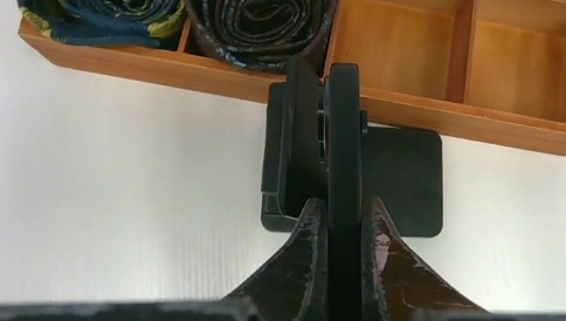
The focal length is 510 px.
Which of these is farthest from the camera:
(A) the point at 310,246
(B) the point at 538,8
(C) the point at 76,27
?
(B) the point at 538,8

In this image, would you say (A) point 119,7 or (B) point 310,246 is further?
(A) point 119,7

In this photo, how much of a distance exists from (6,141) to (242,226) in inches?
6.06

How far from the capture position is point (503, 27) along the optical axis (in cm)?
34.0

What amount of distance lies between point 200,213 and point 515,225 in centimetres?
20.3

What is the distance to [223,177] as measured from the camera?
32.7cm

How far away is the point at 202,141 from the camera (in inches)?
13.08

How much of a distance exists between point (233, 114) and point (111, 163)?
80mm

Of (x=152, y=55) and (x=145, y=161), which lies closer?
(x=152, y=55)

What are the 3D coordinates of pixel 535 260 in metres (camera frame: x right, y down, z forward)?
(0.164, 0.066, 0.312)

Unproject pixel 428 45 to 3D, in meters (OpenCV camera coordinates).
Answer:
(0.101, -0.080, 0.338)

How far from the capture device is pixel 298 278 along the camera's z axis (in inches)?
3.47

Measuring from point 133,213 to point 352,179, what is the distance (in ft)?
0.76

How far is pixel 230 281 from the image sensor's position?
31.5 centimetres

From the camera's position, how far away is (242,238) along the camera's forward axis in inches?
12.59

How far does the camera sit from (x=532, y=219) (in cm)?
31.7

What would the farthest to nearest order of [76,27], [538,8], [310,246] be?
[538,8]
[76,27]
[310,246]

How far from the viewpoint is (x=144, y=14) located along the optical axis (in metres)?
0.31

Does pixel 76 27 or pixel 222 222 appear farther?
pixel 222 222

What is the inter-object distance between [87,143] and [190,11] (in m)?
0.12

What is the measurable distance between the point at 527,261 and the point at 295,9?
0.720ft

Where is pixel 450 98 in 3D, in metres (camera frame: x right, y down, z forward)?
(0.109, -0.040, 0.315)

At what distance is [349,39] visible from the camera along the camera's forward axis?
1.115 feet
